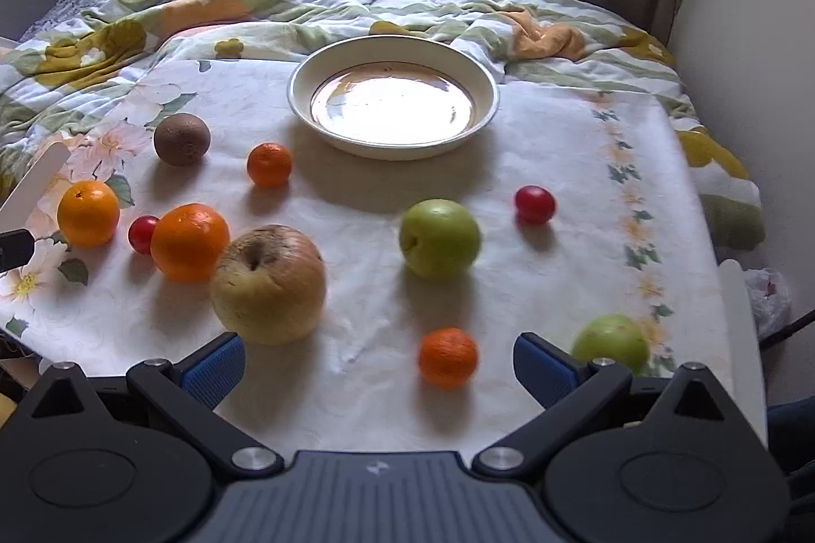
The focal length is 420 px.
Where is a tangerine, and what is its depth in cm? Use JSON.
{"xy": [447, 357], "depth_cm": 22.7}
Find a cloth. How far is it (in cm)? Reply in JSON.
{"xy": [625, 244], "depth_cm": 30.4}
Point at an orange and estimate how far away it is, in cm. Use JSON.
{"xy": [189, 239], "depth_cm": 25.8}
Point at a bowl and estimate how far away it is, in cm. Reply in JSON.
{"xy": [381, 96], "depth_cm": 40.5}
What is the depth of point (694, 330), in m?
0.249
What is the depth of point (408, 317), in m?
0.270
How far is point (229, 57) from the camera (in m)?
0.787
